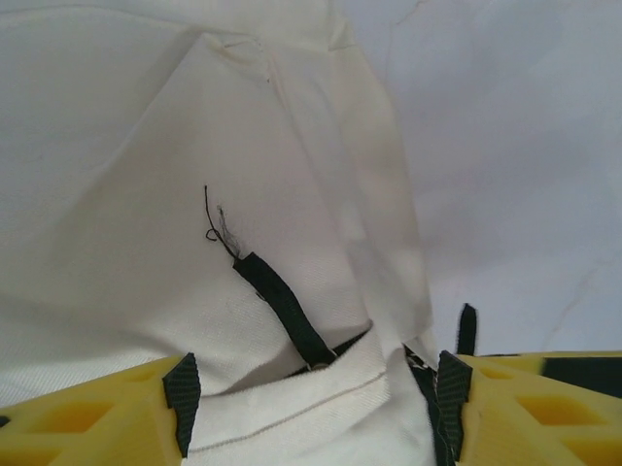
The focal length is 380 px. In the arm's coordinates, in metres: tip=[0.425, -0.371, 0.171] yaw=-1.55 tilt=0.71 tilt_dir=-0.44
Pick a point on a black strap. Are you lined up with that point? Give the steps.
Black strap: at (254, 269)
Where the gripper would land if lowered vertically: (260, 345)
Error right in the image ≈ -0.002 m
Error up in the image ≈ 0.031 m
Image right, in the arm's axes = (cos(yaw), sin(yaw)) = (cos(-1.55), sin(-1.55)) = (0.021, -1.000)
Image up, in the arm's axes = (-sin(yaw), cos(yaw)) = (1.000, 0.021)
Move = error right × image right + error up × image up = -0.002 × (0.021, -1.000) + 0.031 × (1.000, 0.021) = (0.031, 0.003) m
Goal = tip + move = (0.425, -0.371) + (0.031, 0.003) = (0.456, -0.368) m
Length of the move = √(0.031² + 0.003²) = 0.031 m
Lined up (within 0.02 m)? 0.031 ≥ 0.02, so no
